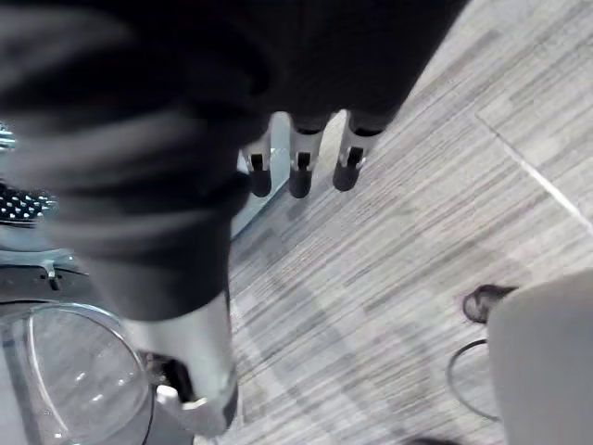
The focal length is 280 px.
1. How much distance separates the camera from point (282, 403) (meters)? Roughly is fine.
0.70 meters
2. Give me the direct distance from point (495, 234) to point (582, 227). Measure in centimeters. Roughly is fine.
12 centimeters
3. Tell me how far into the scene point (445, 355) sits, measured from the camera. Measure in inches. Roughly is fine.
21 inches
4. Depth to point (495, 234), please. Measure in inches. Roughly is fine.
20 inches
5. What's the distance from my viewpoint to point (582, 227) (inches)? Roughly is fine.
18 inches
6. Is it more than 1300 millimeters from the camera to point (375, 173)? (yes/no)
no
